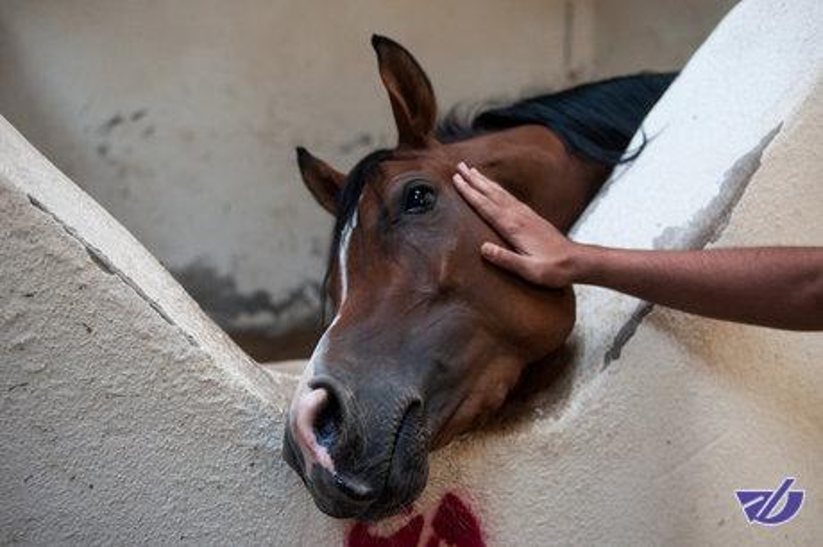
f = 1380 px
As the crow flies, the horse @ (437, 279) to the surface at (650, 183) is 1.3 feet.
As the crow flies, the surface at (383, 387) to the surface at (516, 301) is 0.7 feet.
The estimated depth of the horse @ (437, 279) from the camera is 5.0 feet.
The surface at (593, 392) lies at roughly 5.2 feet from the camera.
